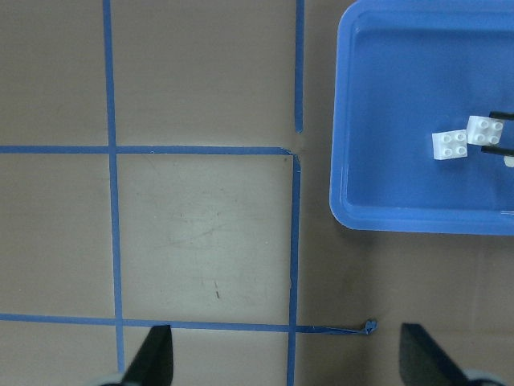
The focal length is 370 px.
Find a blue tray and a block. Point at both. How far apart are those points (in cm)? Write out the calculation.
Blue tray: pixel (423, 64), depth: about 45.1 cm
Block: pixel (450, 145), depth: about 44.3 cm
Gap in the image plane: about 10.3 cm
Depth gap = 45.1 - 44.3 = 0.8 cm
Total distance = sqrt(gap in the image plane^2 + depth gap^2) = sqrt(10.3^2 + 0.8^2) = 10.3 cm
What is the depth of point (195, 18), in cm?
46.2
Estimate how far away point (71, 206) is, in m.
0.503
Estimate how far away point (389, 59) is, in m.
0.453
